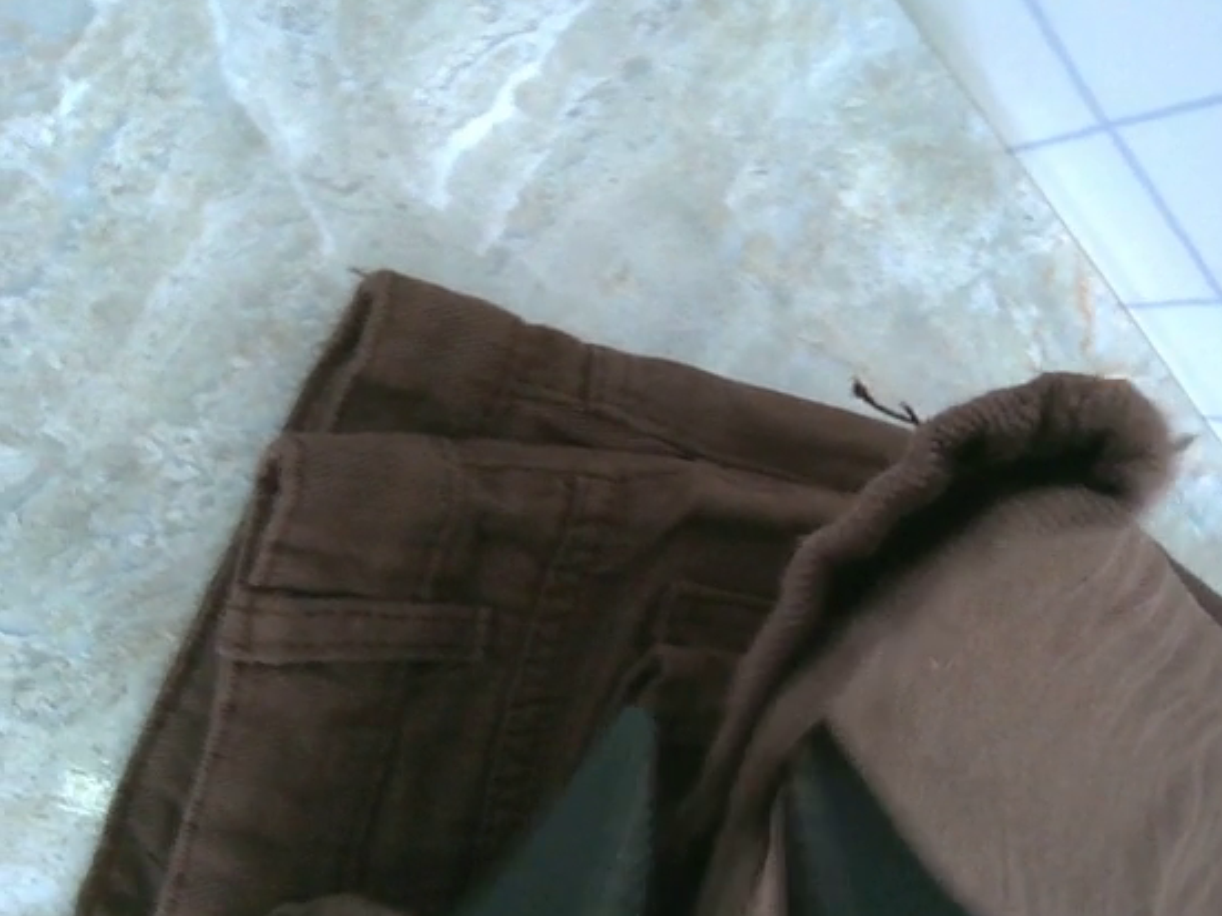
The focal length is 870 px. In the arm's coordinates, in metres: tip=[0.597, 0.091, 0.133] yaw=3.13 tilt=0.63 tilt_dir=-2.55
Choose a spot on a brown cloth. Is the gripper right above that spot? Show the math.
Brown cloth: pixel (515, 531)
Where the gripper would land: (465, 554)
Error right in the image ≈ 0.012 m
Error up in the image ≈ 0.003 m
Image right, in the arm's axes = (cos(yaw), sin(yaw)) = (cos(3.13), sin(3.13)) = (-1.000, 0.012)
Image up, in the arm's axes = (-sin(yaw), cos(yaw)) = (-0.012, -1.000)
Move = error right × image right + error up × image up = 0.012 × (-1.000, 0.012) + 0.003 × (-0.012, -1.000) = (-0.012, -0.003) m
Target = tip + move = (0.597, 0.091) + (-0.012, -0.003) = (0.585, 0.088) m
Distance to move = √((-0.012)² + (-0.003)²) = 0.012 m
Lined up (within 0.02 m)? 0.012 < 0.02, so yes
